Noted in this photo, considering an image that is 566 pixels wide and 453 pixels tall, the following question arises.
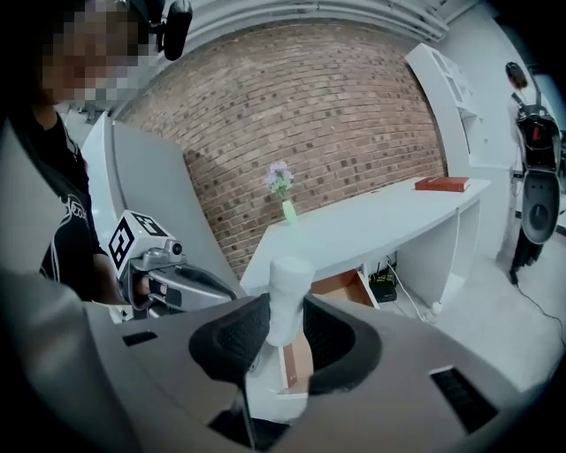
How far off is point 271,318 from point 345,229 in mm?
445

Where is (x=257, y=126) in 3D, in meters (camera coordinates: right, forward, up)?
(-0.185, 0.769, 0.680)

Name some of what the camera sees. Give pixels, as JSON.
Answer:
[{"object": "red book", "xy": [439, 182]}]

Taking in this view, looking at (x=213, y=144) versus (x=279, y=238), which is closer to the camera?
(x=279, y=238)

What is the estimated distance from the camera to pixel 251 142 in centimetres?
79.8

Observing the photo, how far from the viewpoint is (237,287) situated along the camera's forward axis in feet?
3.121

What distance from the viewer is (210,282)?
0.566 ft

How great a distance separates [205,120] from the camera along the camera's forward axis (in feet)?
2.425

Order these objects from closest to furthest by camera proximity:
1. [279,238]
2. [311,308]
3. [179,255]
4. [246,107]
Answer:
[311,308] < [179,255] < [279,238] < [246,107]

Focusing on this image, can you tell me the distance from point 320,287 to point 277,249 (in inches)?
8.67

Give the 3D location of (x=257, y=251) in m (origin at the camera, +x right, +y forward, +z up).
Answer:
(-0.112, 0.535, -0.103)

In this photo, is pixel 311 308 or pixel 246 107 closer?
pixel 311 308

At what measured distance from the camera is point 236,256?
39.88 inches

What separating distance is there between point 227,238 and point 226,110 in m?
0.953

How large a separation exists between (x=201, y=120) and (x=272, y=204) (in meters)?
0.847

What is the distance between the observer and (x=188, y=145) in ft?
2.571

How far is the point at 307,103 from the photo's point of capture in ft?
2.387

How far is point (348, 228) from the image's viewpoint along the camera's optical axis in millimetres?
476
